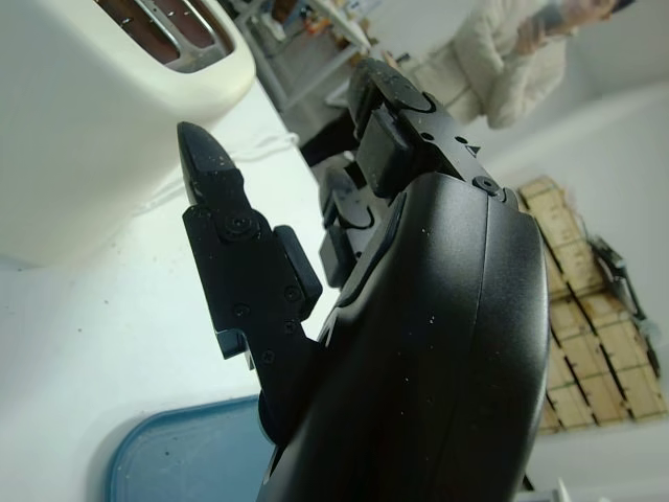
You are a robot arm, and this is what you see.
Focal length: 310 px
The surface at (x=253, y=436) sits 25.2 cm from the camera.
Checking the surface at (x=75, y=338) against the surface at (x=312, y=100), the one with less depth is the surface at (x=75, y=338).
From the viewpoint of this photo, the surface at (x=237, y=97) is 16.3 cm away.
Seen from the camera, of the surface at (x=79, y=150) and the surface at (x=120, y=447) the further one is the surface at (x=120, y=447).
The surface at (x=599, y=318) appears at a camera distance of 241.2 cm.
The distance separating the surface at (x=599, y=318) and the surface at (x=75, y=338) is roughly 324.5 cm.
